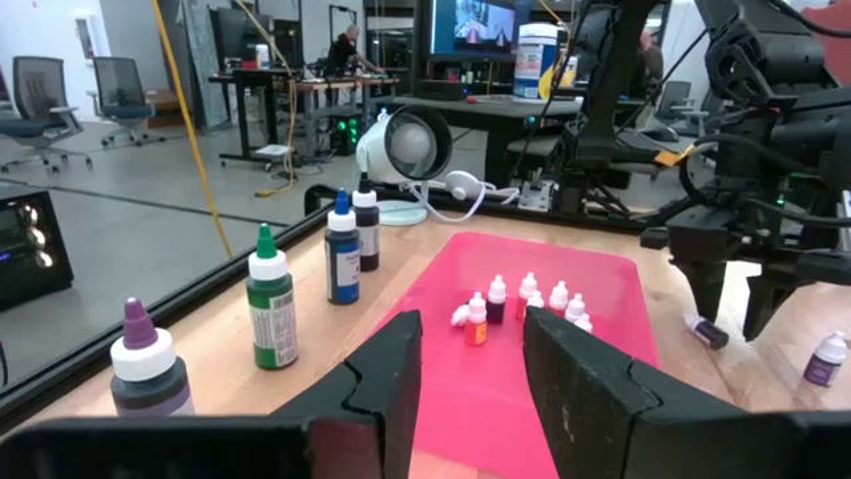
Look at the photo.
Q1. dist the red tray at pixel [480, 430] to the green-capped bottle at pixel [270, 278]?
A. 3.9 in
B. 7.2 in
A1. B

